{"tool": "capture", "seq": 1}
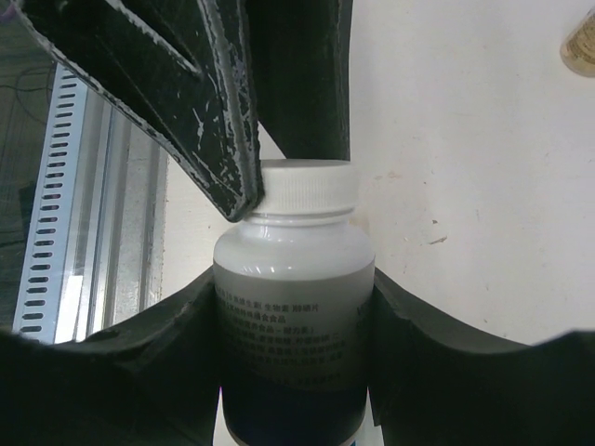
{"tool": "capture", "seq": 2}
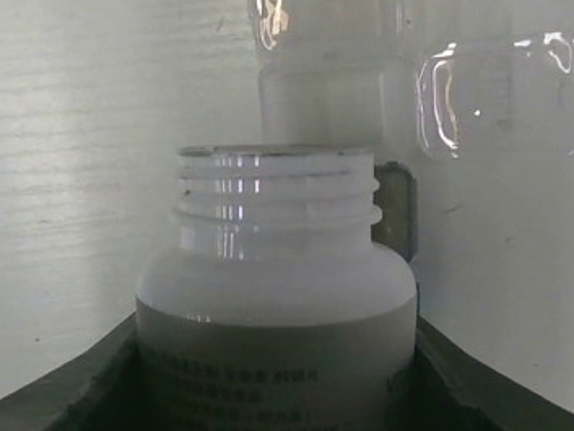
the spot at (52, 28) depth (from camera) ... 178 millimetres.
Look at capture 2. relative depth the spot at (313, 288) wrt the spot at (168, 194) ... -92 millimetres.
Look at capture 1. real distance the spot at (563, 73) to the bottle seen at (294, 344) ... 381 millimetres.
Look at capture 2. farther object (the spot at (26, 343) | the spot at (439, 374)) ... The spot at (26, 343).
